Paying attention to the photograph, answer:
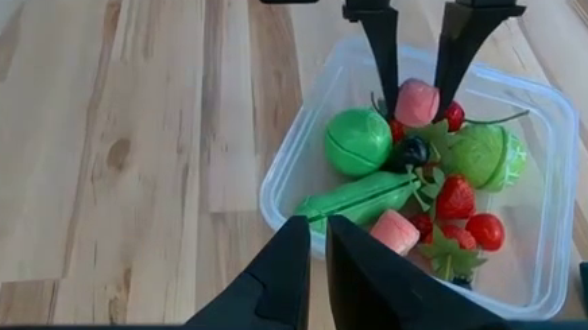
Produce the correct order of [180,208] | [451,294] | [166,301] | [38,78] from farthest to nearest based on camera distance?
[38,78]
[180,208]
[166,301]
[451,294]

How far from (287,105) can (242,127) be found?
50 mm

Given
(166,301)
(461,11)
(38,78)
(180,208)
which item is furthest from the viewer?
(38,78)

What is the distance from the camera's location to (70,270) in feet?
1.060

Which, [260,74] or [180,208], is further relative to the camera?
[260,74]

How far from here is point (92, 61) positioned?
0.447 meters

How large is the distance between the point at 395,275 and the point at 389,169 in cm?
28.3

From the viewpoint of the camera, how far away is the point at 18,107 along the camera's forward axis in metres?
0.409

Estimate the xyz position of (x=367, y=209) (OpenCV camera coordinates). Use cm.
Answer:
(5.3, 3.2, 32.3)

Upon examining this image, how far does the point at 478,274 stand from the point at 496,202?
0.218ft

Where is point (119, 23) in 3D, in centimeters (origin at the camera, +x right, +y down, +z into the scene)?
(-19.7, -16.0, 48.0)

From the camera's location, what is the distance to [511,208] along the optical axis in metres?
0.364

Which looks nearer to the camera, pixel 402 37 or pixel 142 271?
pixel 142 271

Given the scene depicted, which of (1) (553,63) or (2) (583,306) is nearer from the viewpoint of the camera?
(2) (583,306)

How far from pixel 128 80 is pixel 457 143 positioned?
314 millimetres

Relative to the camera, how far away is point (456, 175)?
336 mm

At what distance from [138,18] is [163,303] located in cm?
33.0

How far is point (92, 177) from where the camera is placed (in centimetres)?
36.9

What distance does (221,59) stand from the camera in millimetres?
451

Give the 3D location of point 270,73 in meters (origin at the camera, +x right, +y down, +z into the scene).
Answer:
(-0.025, -0.093, 0.442)

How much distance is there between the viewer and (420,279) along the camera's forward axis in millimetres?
73

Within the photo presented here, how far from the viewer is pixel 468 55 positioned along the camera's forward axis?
288mm

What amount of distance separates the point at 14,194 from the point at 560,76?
52.7 cm
